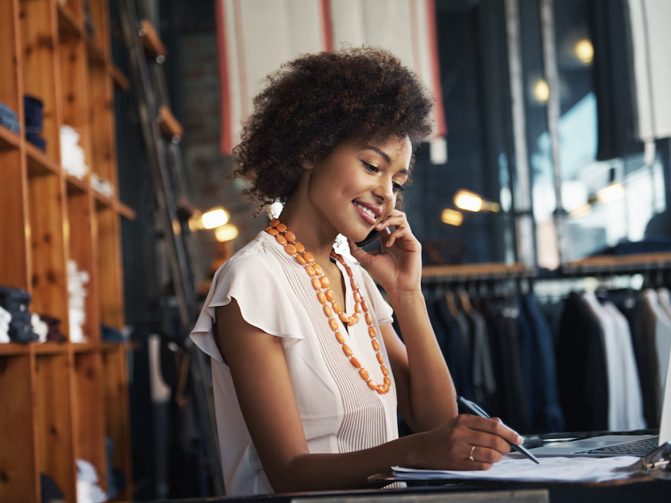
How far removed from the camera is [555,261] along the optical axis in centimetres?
420

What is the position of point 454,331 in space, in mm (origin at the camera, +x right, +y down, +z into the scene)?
(557, 377, 3352)

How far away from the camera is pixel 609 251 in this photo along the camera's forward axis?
150 inches

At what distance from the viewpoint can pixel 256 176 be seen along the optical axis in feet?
5.31

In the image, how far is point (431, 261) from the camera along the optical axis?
12.6ft

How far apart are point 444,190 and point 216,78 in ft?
5.14

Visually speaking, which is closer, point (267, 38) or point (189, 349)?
point (189, 349)

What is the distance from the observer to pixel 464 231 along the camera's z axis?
4243 mm

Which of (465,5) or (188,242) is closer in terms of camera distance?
(188,242)

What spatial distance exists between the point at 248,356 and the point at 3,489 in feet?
5.00

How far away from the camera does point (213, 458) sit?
9.32ft

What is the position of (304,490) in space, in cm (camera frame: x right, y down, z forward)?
(-5, 36, 107)

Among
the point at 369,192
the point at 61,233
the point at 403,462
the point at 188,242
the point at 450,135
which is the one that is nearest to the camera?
the point at 403,462

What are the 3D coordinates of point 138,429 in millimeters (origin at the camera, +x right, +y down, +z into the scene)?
(-1105, 1000, 4007)

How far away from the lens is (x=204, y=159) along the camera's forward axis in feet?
14.2

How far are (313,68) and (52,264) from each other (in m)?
1.74

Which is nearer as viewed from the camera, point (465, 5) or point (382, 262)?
point (382, 262)

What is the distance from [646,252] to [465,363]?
1.17 m

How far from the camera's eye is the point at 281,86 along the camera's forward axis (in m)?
1.56

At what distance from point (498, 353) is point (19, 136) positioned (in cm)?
228

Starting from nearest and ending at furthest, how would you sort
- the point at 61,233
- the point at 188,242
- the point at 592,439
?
1. the point at 592,439
2. the point at 61,233
3. the point at 188,242

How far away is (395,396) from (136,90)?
2.18 metres

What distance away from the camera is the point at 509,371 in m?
3.34
